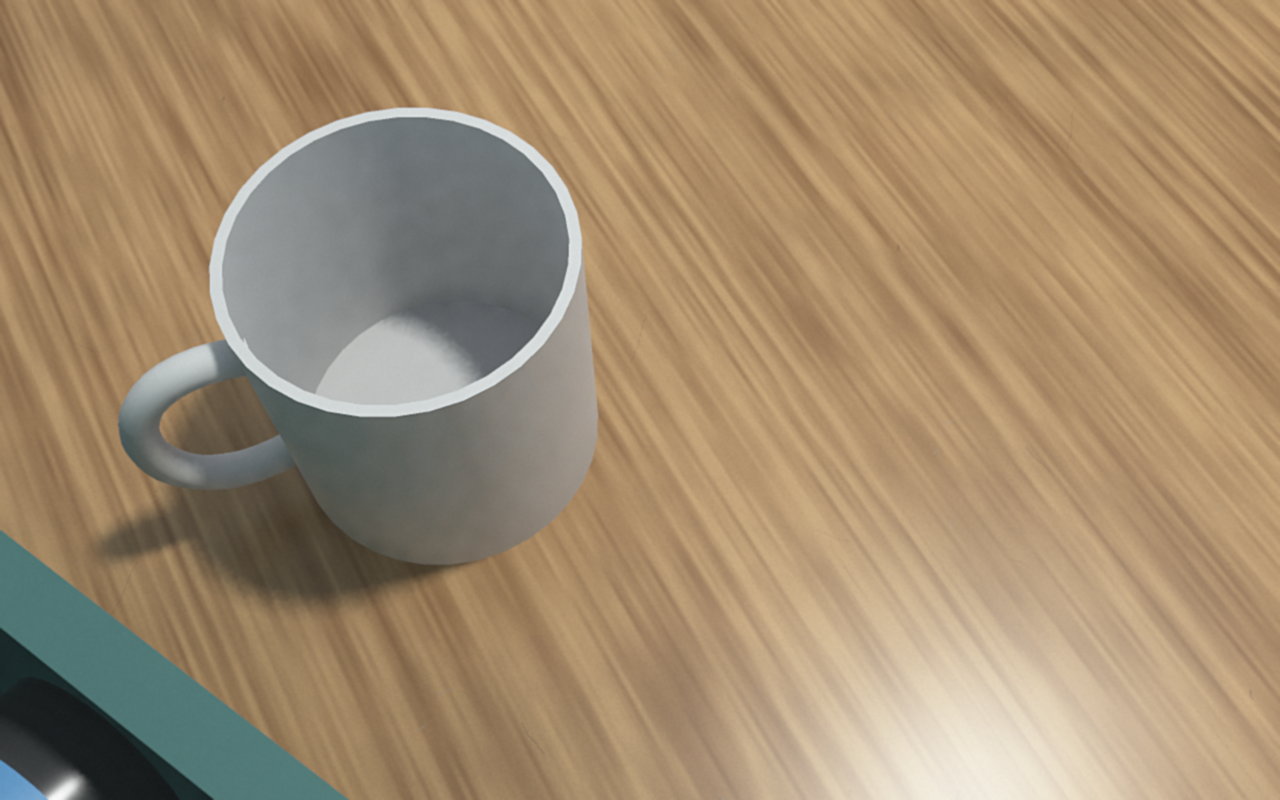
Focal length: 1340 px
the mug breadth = 0.108 metres
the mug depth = 0.425 metres
